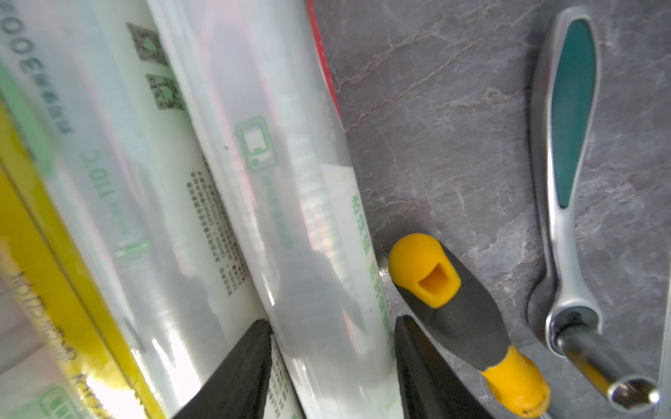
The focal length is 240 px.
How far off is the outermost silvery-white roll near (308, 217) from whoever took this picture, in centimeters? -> Approx. 8.0 cm
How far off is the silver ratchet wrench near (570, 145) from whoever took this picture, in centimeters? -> Approx. 10.1 cm
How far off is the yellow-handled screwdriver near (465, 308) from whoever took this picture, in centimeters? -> Approx. 9.6 cm
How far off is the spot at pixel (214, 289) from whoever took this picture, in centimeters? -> Approx. 9.4 cm
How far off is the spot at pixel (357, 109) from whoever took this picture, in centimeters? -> Approx. 10.8 cm
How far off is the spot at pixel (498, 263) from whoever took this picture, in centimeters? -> Approx. 12.3 cm
